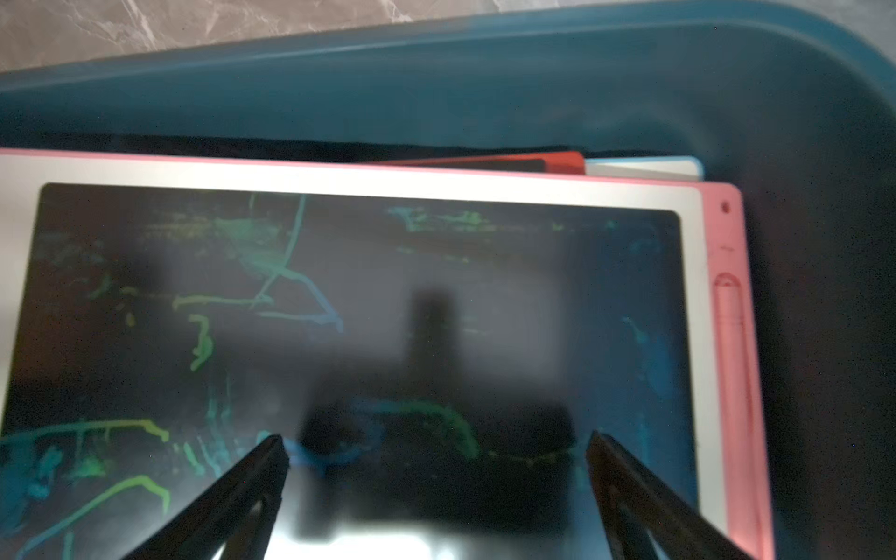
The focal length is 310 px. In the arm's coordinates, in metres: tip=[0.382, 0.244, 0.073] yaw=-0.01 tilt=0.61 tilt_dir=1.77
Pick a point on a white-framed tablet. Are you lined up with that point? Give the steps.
White-framed tablet: at (536, 206)
Spot straight below the gripper: (444, 442)
Gap right in the picture ≈ 0.032 m
Gap up in the picture ≈ 0.076 m
Picture right, in the arm's axes = (cos(yaw), sin(yaw)) = (cos(-0.01), sin(-0.01)) = (1.000, -0.010)
Picture up, in the arm's axes = (-sin(yaw), cos(yaw)) = (0.010, 1.000)
Move = gap right × picture right + gap up × picture up = 0.032 × (1.000, -0.010) + 0.076 × (0.010, 1.000) = (0.033, 0.076) m
New position = tip + move = (0.382, 0.244) + (0.033, 0.076) = (0.415, 0.320) m
Length of the move = √(0.033² + 0.076²) = 0.083 m
Lined up (within 0.02 m)? 0.083 ≥ 0.02, so no
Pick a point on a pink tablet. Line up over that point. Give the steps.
Pink tablet: at (430, 321)
Spot straight below the gripper: (444, 442)
Gap right in the picture ≈ -0.005 m
Gap up in the picture ≈ 0.037 m
Picture right, in the arm's axes = (cos(yaw), sin(yaw)) = (cos(-0.01), sin(-0.01)) = (1.000, -0.010)
Picture up, in the arm's axes = (-sin(yaw), cos(yaw)) = (0.010, 1.000)
Move = gap right × picture right + gap up × picture up = -0.005 × (1.000, -0.010) + 0.037 × (0.010, 1.000) = (-0.005, 0.037) m
New position = tip + move = (0.382, 0.244) + (-0.005, 0.037) = (0.377, 0.281) m
Length of the move = √((-0.005)² + 0.037²) = 0.037 m
Lined up before the move (within 0.02 m)? 0.037 ≥ 0.02, so no
